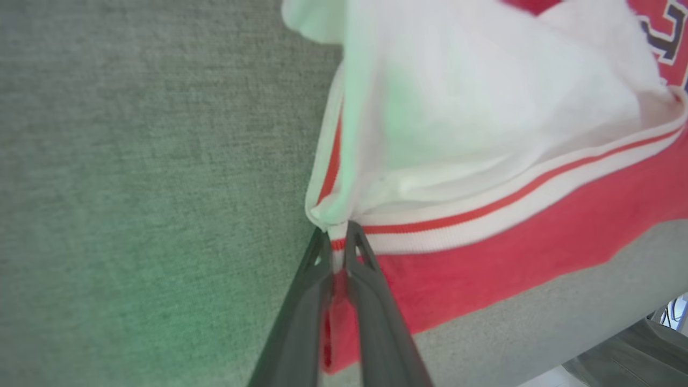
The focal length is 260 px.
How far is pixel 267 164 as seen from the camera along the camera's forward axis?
8.2 cm

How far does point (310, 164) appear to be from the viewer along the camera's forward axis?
0.282 feet

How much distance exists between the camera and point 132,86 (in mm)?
68

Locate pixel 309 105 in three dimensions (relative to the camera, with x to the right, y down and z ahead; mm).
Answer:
(-10, -25, 82)

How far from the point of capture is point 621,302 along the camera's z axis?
0.564 feet

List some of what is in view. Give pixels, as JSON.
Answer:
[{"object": "white sleeve", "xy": [484, 134]}]

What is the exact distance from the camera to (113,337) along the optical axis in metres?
0.084

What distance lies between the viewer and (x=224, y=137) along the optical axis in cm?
7.7

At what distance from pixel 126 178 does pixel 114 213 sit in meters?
0.012

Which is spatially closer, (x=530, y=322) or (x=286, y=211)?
(x=286, y=211)

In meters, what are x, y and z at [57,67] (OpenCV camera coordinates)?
(-0.072, -0.030, 0.063)

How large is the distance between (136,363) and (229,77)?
0.340 feet

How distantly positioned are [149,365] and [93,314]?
0.091ft

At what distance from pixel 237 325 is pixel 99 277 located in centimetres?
4.6

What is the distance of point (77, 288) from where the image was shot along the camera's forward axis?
0.252 ft

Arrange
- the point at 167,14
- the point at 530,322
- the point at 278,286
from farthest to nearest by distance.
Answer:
the point at 530,322 → the point at 278,286 → the point at 167,14

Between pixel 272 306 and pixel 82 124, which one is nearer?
pixel 82 124

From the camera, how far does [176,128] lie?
73 mm
